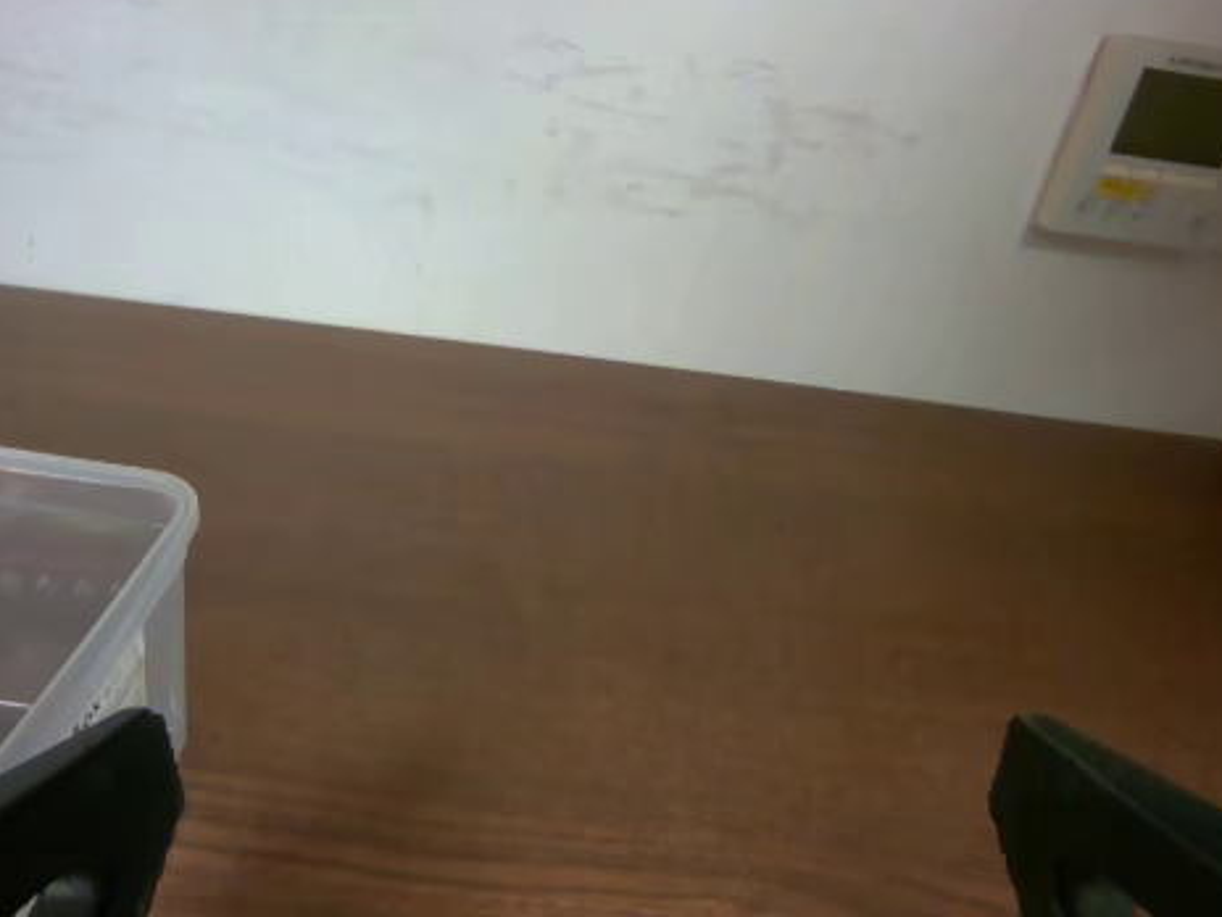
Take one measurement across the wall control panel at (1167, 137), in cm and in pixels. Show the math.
Actual span ~ 12.6 cm
Endpoints: (1150, 244), (1182, 47)
Apparent span = sqrt((1182 - 1150)**2 + (244 - 47)**2) = 200 px
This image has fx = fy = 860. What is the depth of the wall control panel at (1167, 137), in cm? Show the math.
Distance = focal length * actual span / apparent span = 860 * 12.6 / 200 = 54.2 cm
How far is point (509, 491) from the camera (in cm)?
46.1
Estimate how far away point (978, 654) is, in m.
0.398
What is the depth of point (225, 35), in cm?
52.7
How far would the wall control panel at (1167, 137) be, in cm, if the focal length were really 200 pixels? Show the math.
Distance = focal length * actual span / apparent span = 200 * 12.6 / 200 = 12.6 cm
